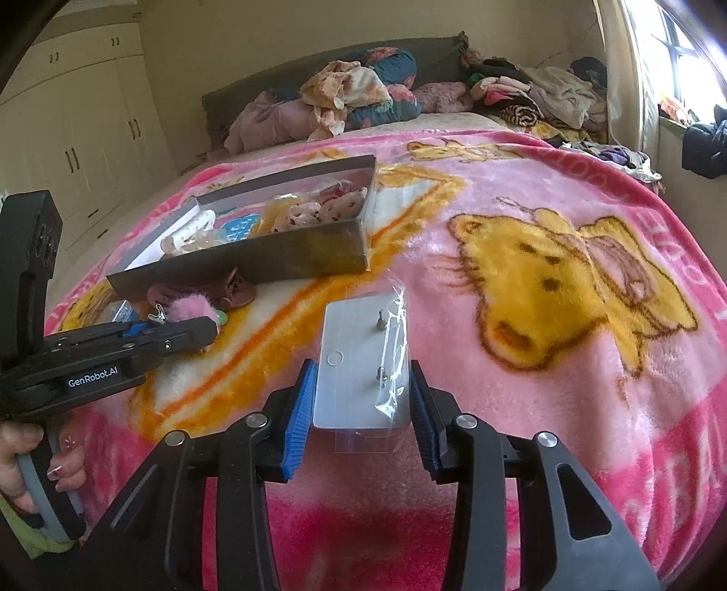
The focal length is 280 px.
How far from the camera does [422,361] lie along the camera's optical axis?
0.426ft

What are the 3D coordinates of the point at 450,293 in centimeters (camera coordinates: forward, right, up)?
(15.7, 5.2, 0.3)

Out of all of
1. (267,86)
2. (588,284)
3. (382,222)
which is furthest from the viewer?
(267,86)

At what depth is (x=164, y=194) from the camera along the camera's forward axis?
1009 millimetres

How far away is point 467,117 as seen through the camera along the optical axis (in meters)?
0.97

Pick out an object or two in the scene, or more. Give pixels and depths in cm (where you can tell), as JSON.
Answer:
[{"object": "wardrobe", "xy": [91, 136]}, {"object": "box", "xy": [272, 259], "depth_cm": 18.9}, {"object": "clear sleeve", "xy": [358, 363]}]

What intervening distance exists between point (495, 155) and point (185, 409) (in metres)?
0.53

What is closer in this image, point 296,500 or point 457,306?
point 296,500

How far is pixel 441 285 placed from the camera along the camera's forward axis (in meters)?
0.16

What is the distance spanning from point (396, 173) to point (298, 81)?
1.90m

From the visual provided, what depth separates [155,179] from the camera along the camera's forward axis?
203.9 cm

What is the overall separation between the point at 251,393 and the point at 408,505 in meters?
0.10

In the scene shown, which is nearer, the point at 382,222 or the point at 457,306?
the point at 457,306

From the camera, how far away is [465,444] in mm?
65

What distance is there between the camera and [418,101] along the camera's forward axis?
128.3 centimetres

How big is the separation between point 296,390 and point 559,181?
0.39 meters

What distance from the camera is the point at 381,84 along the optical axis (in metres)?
0.93

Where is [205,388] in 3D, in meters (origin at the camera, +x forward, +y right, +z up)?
(0.143, -0.094, -0.054)
